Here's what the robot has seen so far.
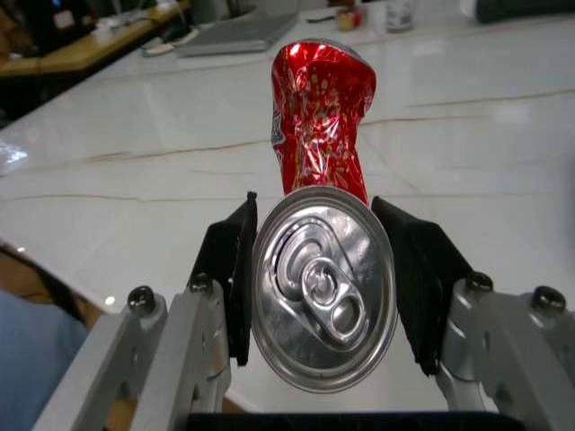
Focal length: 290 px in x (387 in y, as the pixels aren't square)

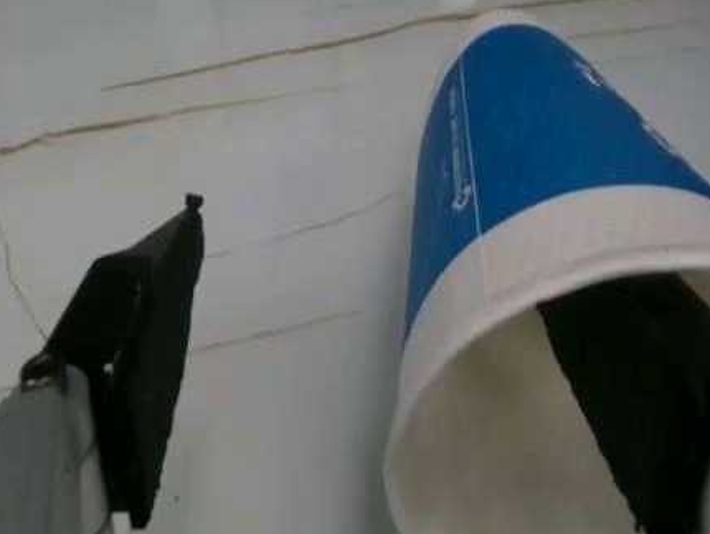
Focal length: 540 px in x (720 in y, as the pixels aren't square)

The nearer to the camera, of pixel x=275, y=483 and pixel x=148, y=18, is pixel x=275, y=483.
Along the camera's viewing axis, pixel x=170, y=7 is 29.7 centimeters out.
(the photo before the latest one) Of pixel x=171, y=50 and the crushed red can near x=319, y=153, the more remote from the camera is pixel x=171, y=50.
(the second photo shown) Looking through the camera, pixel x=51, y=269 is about 18.9 centimeters away.
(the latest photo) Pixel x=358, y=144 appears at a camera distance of 21.8 centimeters.
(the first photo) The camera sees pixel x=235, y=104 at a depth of 48.7 centimeters.
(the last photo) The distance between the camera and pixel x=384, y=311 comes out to 17.2 centimeters.
